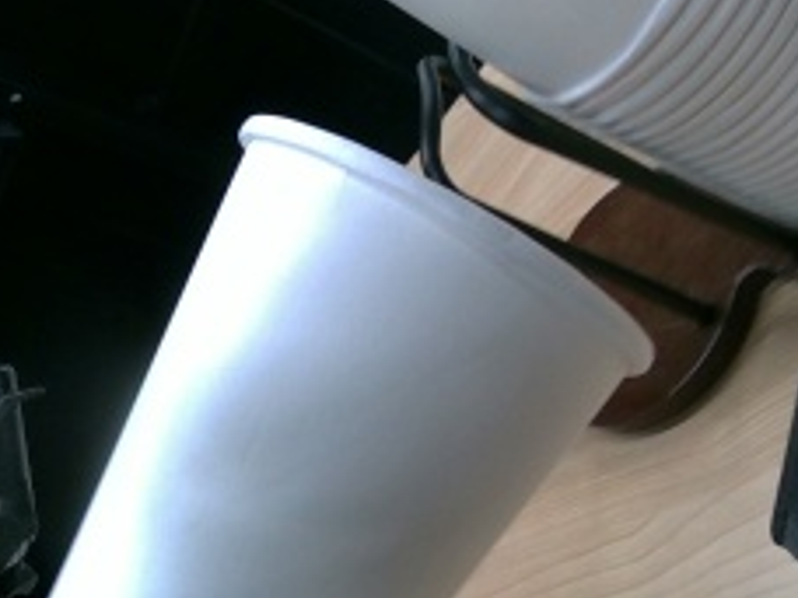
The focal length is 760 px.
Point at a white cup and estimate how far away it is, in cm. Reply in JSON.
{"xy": [393, 358], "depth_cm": 8.3}
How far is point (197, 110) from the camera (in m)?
1.47
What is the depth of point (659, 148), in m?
0.20
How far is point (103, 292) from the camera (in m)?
1.35
